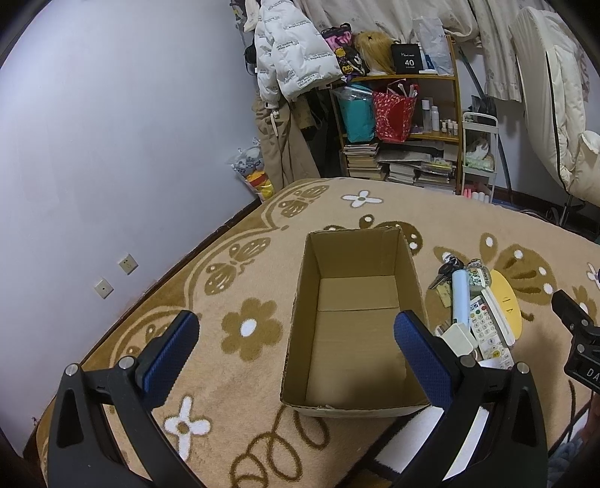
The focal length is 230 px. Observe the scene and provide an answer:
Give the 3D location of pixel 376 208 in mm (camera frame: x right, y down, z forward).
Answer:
(191, -87, 528)

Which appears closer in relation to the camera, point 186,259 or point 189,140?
point 189,140

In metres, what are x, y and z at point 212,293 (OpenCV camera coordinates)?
(-0.175, 0.100, 0.452)

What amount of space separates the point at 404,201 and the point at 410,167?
72.2 cm

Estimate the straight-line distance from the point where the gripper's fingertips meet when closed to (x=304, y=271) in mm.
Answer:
172

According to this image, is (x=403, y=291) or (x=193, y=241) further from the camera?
(x=193, y=241)

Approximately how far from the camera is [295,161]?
128.7 cm

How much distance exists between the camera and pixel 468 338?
21.9 cm

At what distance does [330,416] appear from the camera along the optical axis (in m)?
0.210

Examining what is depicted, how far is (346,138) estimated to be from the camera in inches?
46.36

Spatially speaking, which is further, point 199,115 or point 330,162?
point 330,162

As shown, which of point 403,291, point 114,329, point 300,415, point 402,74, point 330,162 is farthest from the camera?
point 330,162

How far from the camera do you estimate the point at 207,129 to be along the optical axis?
114.0 cm

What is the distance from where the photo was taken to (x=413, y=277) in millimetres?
248

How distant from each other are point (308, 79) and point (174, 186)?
853mm

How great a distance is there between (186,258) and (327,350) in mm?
1162

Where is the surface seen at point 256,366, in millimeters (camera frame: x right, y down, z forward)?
(-59, 178, 305)

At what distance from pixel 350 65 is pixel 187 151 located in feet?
3.186

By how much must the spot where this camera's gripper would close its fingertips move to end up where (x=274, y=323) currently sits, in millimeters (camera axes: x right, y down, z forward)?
(-35, 91, 229)

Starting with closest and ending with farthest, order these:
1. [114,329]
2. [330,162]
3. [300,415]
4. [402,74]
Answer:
[300,415], [402,74], [114,329], [330,162]

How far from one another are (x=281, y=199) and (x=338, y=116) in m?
0.716

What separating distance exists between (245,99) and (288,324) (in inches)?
56.10

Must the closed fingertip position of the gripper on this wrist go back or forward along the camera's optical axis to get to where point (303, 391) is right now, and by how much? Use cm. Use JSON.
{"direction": "forward", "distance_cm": 11.7}

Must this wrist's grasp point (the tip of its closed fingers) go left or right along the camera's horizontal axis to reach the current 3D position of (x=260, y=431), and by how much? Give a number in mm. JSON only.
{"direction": "left", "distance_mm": 47}

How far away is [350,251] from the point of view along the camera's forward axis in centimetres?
35.2

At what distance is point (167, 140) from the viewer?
0.993m

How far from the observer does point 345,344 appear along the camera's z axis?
1.001 ft
